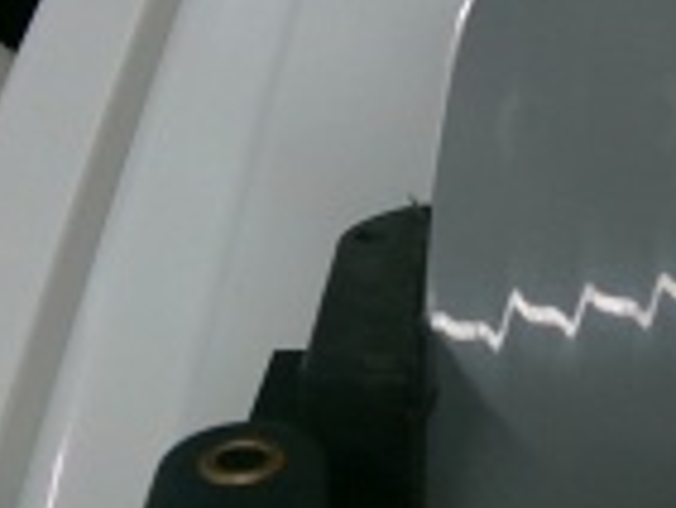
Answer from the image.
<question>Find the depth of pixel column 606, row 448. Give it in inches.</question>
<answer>Roughly 3.0 inches.</answer>
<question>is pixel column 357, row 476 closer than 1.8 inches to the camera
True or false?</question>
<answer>False</answer>
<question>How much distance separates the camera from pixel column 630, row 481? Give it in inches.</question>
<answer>It's about 3.0 inches away.</answer>
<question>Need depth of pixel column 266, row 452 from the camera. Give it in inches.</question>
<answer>2.9 inches.</answer>
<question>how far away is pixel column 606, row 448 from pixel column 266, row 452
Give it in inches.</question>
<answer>My estimate is 1.0 inches.</answer>
